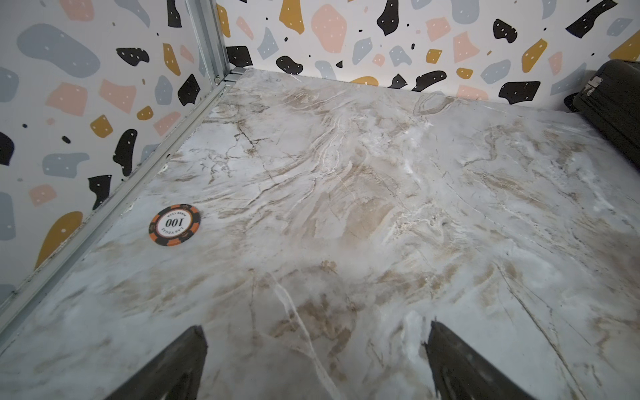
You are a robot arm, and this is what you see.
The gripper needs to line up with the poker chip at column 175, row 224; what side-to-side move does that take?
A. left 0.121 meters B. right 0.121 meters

A.

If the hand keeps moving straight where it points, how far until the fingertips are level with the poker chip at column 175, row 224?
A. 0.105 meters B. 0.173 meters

A.

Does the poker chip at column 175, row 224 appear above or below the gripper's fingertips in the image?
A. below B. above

B.

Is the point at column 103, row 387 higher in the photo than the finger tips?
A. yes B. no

B.

